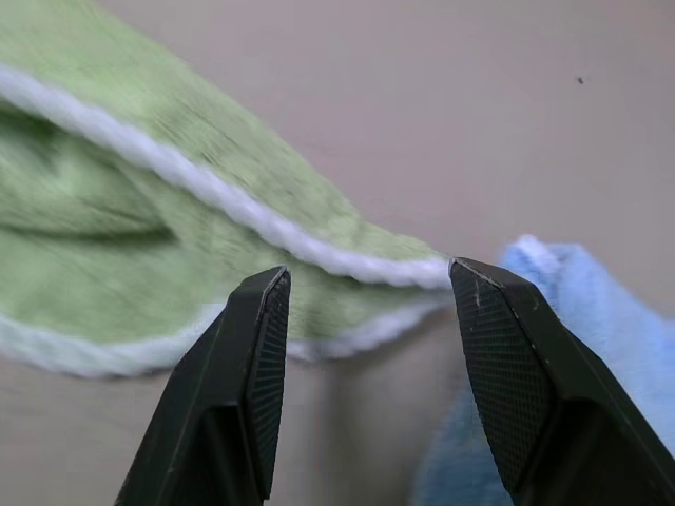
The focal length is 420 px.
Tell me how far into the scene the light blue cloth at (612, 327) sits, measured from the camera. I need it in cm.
About 14 cm
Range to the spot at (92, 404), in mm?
About 113 mm
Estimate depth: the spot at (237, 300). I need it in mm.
About 78 mm
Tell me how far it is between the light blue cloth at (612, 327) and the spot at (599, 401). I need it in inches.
About 4 in
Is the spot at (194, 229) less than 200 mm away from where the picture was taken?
Yes
